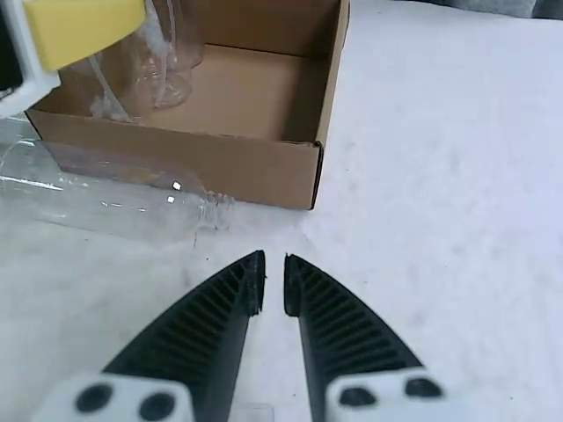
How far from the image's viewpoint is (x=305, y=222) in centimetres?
22.5

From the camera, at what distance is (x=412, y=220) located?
229 mm

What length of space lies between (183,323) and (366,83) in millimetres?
253

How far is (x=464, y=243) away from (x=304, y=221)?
0.09 m

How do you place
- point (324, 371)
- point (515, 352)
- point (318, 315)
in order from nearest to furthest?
point (324, 371) < point (318, 315) < point (515, 352)

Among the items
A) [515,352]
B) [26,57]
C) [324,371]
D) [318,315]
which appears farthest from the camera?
[515,352]

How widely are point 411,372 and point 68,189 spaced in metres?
0.22

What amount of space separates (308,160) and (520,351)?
0.14m

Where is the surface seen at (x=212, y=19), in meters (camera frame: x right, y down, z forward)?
(-0.057, -0.141, 0.292)

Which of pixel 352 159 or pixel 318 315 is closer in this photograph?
pixel 318 315

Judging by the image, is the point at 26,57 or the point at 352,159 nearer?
the point at 26,57

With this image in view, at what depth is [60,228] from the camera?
0.710ft

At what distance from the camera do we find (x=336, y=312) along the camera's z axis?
10.5 cm

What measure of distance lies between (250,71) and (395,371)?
0.864 ft

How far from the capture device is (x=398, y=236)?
22.2cm

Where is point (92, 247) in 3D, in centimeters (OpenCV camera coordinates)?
(-10.4, 1.9, 21.1)

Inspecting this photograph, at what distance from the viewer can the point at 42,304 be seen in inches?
7.54

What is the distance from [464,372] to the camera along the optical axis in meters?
0.18

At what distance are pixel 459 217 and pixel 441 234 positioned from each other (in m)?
0.02

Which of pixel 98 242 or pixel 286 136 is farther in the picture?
pixel 286 136

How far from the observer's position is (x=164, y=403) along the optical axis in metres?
0.07

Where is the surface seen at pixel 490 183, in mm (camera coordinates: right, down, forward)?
(125, -17, 248)

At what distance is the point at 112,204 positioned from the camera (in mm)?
226
